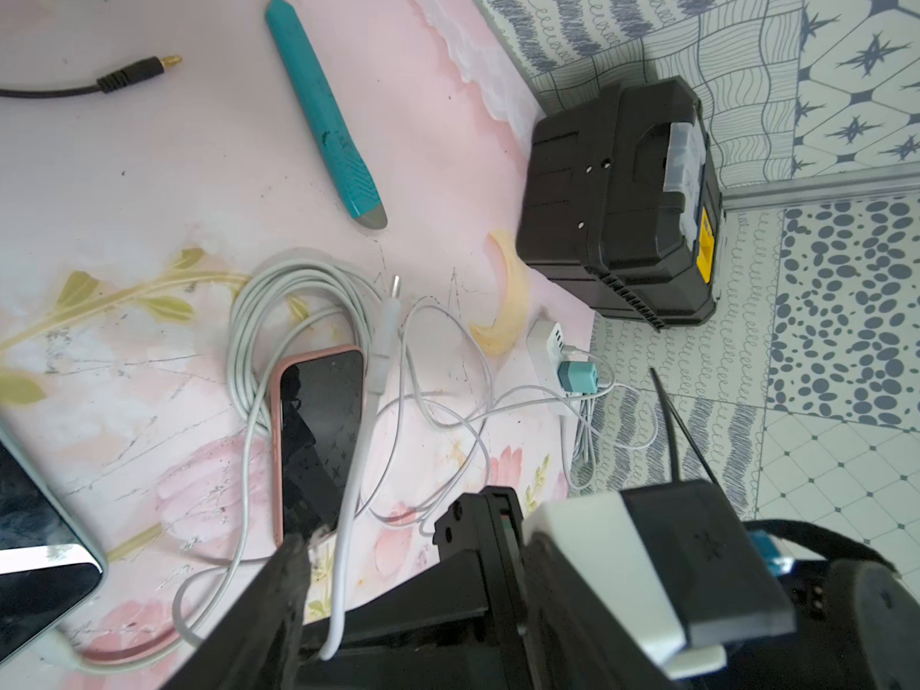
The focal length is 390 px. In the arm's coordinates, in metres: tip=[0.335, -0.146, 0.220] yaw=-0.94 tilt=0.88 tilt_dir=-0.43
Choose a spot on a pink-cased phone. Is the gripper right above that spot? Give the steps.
Pink-cased phone: at (320, 429)
Spot straight below the gripper: (168, 404)
Error right in the picture ≈ 0.088 m
Error up in the picture ≈ -0.030 m
Picture right, in the arm's axes = (cos(yaw), sin(yaw)) = (cos(-0.94), sin(-0.94)) = (0.590, -0.808)
Picture up, in the arm's axes = (-sin(yaw), cos(yaw)) = (0.808, 0.590)
Move = error right × picture right + error up × picture up = 0.088 × (0.590, -0.808) + (-0.030) × (0.808, 0.590) = (0.028, -0.089) m
Goal = tip + move = (0.335, -0.146) + (0.028, -0.089) = (0.363, -0.235) m
Distance to move = √(0.028² + (-0.089)²) = 0.093 m
Lined up (within 0.02 m)? 0.093 ≥ 0.02, so no
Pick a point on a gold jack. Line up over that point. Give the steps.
Gold jack: at (134, 72)
Spot straight below the gripper: (168, 404)
Error right in the picture ≈ -0.010 m
Error up in the picture ≈ 0.174 m
Picture right, in the arm's axes = (cos(yaw), sin(yaw)) = (cos(-0.94), sin(-0.94)) = (0.590, -0.808)
Picture up, in the arm's axes = (-sin(yaw), cos(yaw)) = (0.808, 0.590)
Move = error right × picture right + error up × picture up = -0.010 × (0.590, -0.808) + 0.174 × (0.808, 0.590) = (0.135, 0.111) m
Goal = tip + move = (0.335, -0.146) + (0.135, 0.111) = (0.470, -0.035) m
Distance to move = √(0.135² + 0.111²) = 0.175 m
Lined up before moving (within 0.02 m)? 0.175 ≥ 0.02, so no
